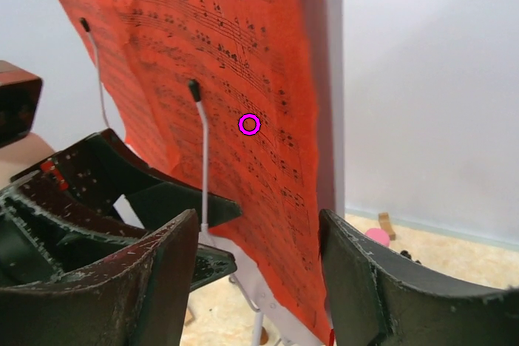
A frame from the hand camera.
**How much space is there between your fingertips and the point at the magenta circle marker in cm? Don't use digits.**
Four centimetres

